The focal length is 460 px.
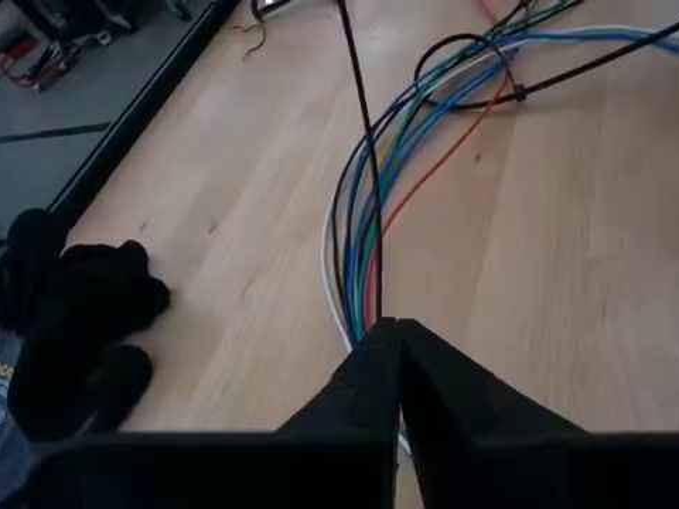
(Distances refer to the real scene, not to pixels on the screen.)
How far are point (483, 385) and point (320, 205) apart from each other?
0.713ft

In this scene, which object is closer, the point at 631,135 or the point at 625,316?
the point at 625,316

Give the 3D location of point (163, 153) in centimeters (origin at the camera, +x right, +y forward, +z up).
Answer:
(-15.0, 39.9, 8.6)

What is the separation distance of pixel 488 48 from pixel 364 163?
0.11m

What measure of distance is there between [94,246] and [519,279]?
0.780ft

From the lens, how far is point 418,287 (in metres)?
0.22

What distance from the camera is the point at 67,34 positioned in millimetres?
3291

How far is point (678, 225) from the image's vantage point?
0.597 ft

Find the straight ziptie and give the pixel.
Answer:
[379, 314]

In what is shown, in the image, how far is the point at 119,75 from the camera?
282.8 centimetres

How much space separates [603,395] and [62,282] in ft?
0.85

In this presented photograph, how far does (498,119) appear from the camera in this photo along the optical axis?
258mm

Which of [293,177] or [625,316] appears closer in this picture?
[625,316]

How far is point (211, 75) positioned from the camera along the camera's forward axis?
449 millimetres

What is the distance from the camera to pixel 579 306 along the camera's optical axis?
0.18m

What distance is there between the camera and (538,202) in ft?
0.71

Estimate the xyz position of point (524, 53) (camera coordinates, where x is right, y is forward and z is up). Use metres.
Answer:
(0.116, 0.281, 0.126)

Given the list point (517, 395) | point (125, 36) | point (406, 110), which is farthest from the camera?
point (125, 36)
